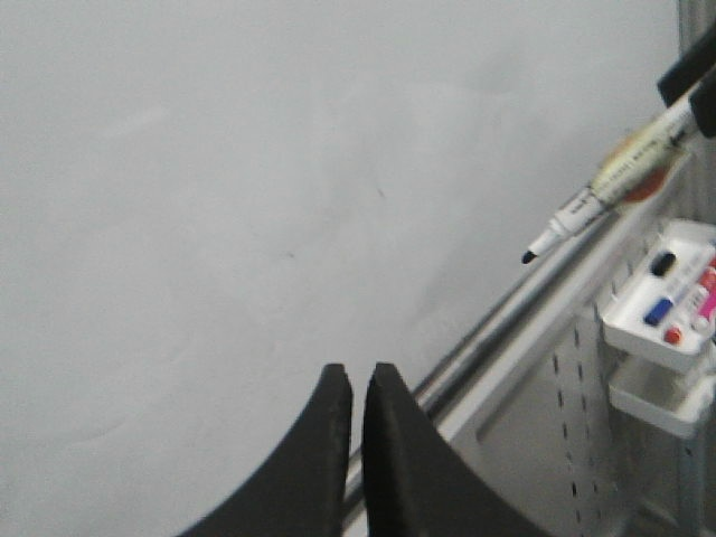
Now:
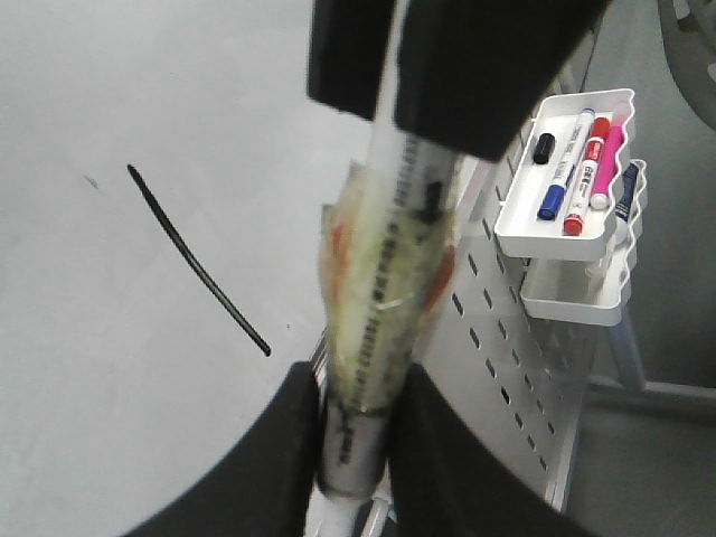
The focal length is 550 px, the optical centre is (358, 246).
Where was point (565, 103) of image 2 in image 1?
[693, 231]
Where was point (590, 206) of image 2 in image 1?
[692, 326]
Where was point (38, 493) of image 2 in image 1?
[304, 357]
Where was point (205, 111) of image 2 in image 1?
[445, 169]
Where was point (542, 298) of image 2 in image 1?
[626, 391]
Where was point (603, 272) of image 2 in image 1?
[688, 390]
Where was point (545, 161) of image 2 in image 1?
[662, 275]
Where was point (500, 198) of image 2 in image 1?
[614, 292]
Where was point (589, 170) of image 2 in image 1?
[699, 296]
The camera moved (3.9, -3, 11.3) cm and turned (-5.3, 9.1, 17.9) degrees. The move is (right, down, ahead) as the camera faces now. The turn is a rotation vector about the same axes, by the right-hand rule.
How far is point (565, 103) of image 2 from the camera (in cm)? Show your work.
Match in image 1: (693, 231)
Lens distortion: small
Corrected for the turn = (693, 231) rotated by (5.3, -9.1, -17.9) degrees = (561, 100)
Disparity in x = 561 - 565 = -4 px, too small to triangulate
Depth by eye: about 55.5 cm
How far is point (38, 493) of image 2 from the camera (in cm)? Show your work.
Match in image 1: (304, 357)
Lens distortion: small
Corrected for the turn = (304, 357) rotated by (5.3, -9.1, -17.9) degrees = (246, 332)
Disparity in x = 246 - 38 = 208 px
Pixels from centre = 246 - 358 = -112 px
Depth = (focal length * move right - pixels from centre * move ahead) / disparity = (550 * 3.9 - (-112) * 11.3) / 208 = (2145 - (-1265.6)) / 208 = 3410.6 / 208 = 16.4 cm
